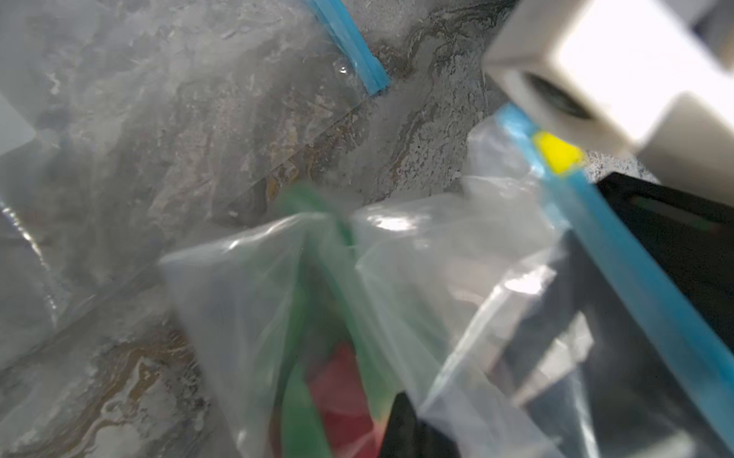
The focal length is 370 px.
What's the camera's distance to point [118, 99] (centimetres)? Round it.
17 centimetres.
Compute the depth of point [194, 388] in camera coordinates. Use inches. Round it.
7 inches.
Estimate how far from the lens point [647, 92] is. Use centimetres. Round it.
6 centimetres.
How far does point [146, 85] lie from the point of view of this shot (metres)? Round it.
0.18 metres.
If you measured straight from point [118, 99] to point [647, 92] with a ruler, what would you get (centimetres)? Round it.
19 centimetres.
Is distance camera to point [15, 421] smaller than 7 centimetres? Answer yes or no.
No.
